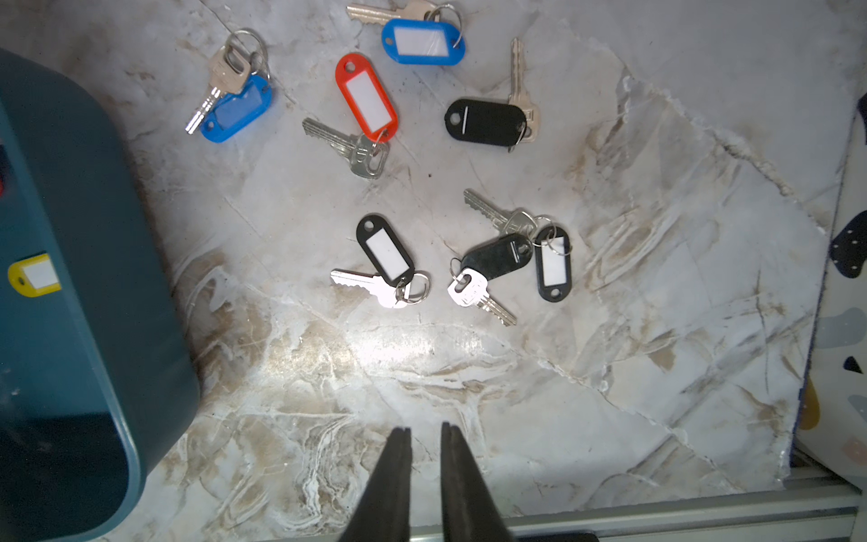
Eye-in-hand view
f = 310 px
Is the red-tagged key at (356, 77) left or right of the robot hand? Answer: left
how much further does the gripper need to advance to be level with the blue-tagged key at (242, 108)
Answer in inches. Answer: roughly 5.2 inches
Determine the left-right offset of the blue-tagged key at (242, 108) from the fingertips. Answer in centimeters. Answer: left by 10.9 centimeters
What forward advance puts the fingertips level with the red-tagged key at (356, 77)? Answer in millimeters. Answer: roughly 140 millimeters
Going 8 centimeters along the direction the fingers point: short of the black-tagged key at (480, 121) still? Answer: yep
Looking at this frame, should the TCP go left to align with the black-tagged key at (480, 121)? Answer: nope
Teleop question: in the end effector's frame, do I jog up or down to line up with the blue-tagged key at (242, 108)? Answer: up
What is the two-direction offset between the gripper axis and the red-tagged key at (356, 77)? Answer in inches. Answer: left by 1.7 inches; up by 4.0 inches
